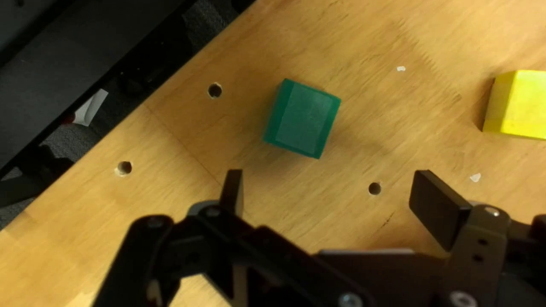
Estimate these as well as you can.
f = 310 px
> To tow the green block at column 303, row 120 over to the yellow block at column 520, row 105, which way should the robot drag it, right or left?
right
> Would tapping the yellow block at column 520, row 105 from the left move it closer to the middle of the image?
no
